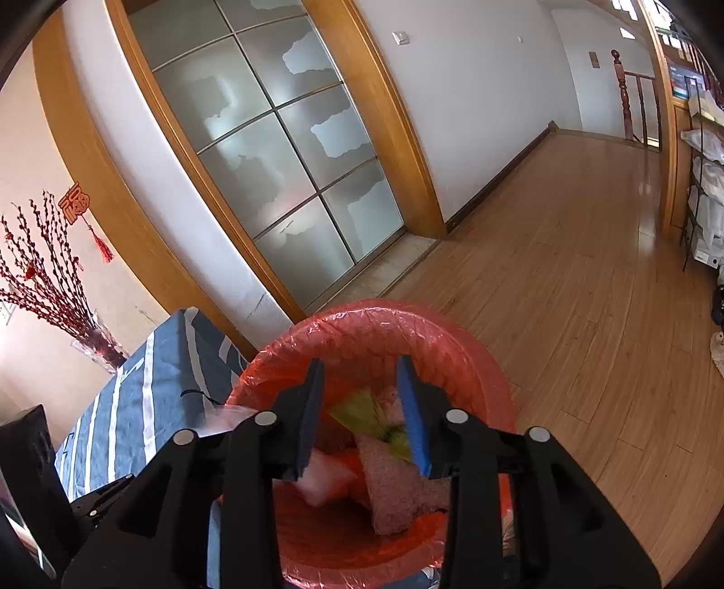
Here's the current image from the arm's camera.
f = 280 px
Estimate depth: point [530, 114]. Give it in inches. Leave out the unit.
77.1
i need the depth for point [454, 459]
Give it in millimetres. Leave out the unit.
63
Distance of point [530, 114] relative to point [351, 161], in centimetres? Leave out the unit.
208.2
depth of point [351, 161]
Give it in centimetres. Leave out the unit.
143.7
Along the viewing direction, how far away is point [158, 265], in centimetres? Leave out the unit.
77.3
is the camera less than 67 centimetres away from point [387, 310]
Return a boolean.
true
